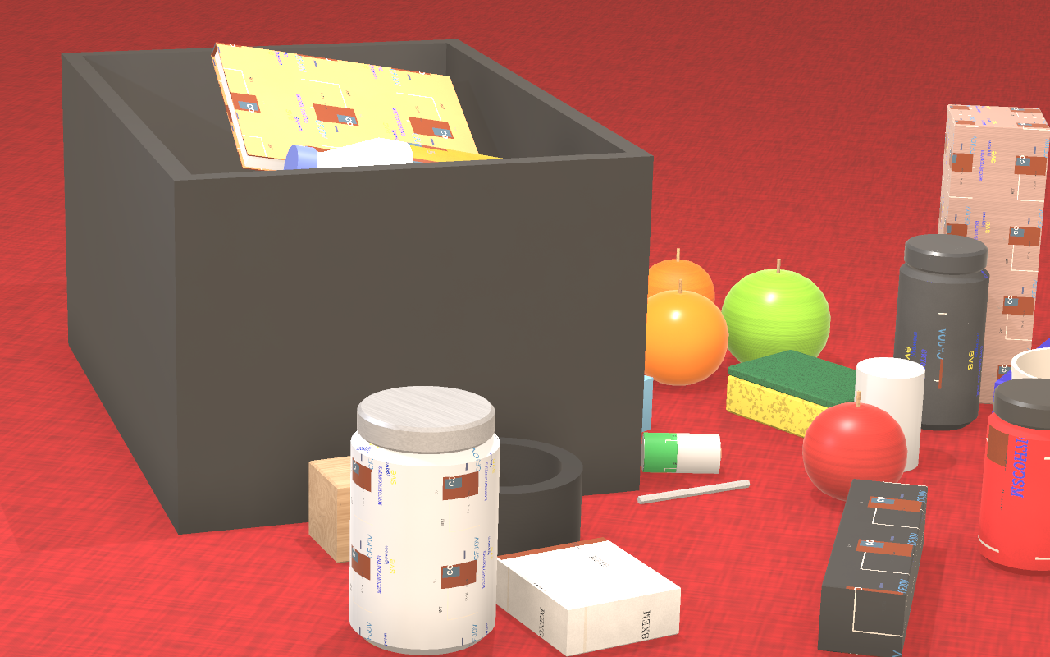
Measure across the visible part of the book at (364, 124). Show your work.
Actual size ≈ 18.1 cm
Edges: (225, 104), (473, 141)
Size in pixels = √((473 - 225)² + (141 - 104)²) = 251 px
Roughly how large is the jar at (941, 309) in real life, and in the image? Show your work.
Actual size ≈ 13.5 cm
Edges: (933, 429), (947, 234)
Size in pixels = √((947 - 933)² + (429 - 234)²) = 196 px
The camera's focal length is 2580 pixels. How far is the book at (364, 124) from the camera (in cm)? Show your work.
Depth = focal length × actual size / size in pixels = 2580 × 18.1 / 251 = 186.0 cm
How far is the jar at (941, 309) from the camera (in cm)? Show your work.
Depth = focal length × actual size / size in pixels = 2580 × 13.5 / 196 = 177.7 cm
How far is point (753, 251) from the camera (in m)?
2.234
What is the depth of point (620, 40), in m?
3.184
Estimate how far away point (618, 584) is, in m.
1.431
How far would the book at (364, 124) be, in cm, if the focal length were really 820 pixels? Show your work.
Depth = focal length × actual size / size in pixels = 820 × 18.1 / 251 = 59.1 cm
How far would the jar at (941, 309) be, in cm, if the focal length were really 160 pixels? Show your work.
Depth = focal length × actual size / size in pixels = 160 × 13.5 / 196 = 11.0 cm
